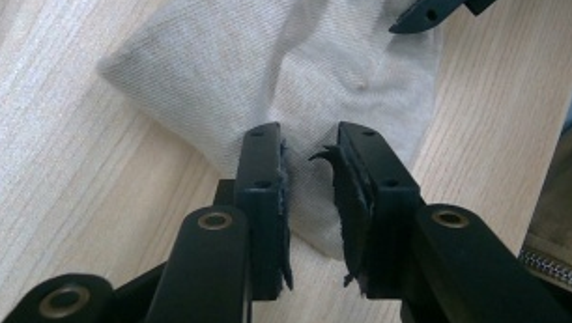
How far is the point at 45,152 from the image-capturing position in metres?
0.113

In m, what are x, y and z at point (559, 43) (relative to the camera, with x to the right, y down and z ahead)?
(0.105, -0.045, 0.155)

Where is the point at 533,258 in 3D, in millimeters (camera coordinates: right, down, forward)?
(126, 49, 206)

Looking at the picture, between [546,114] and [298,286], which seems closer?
[298,286]

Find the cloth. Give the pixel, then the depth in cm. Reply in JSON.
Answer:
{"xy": [296, 32], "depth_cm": 10.6}

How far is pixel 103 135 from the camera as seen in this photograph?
0.384 ft

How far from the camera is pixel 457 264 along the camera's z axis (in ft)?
0.199

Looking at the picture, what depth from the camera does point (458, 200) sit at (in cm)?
14.0

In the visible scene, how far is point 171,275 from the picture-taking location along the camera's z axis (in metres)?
0.060

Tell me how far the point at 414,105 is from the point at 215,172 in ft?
0.211

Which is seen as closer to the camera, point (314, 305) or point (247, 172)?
point (247, 172)

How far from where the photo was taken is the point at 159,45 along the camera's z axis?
0.084 metres

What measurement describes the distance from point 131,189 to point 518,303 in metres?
0.100

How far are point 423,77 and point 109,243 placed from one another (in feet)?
0.353

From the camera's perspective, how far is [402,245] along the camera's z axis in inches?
3.06

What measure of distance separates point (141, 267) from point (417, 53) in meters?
0.107

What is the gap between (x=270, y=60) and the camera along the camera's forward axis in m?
0.098

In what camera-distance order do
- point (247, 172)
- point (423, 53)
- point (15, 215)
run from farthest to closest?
point (423, 53) → point (15, 215) → point (247, 172)
